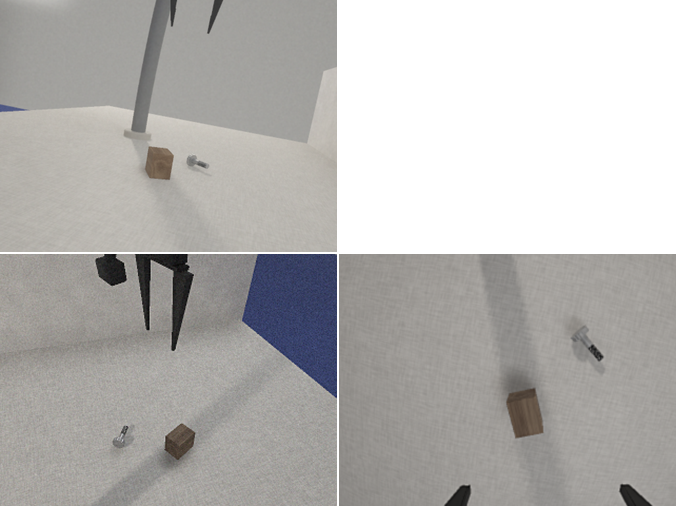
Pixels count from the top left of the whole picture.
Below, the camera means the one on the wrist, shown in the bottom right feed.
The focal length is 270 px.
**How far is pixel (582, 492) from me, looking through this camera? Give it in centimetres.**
About 45.1 cm from the camera.

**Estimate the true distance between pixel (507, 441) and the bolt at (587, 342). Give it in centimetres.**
About 20.3 cm apart.

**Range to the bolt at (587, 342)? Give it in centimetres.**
37.6 cm.

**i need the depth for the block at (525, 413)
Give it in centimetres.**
About 37.5 cm.

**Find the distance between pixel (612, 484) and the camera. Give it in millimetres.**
443 mm or so.

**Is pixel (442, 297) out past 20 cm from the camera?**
yep

